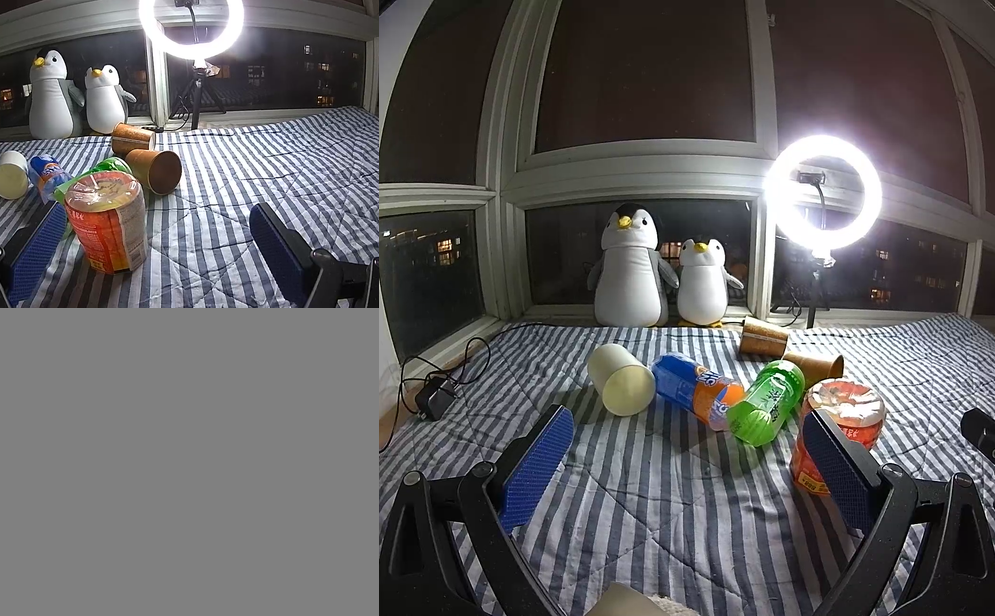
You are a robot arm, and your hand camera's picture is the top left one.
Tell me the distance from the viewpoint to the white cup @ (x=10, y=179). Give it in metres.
0.344
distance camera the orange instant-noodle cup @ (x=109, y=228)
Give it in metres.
0.211
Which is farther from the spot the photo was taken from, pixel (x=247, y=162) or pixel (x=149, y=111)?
pixel (x=149, y=111)
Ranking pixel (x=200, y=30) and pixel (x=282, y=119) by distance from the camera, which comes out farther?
pixel (x=282, y=119)
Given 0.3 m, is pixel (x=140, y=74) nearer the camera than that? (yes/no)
No.
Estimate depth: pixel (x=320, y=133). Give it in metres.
0.591
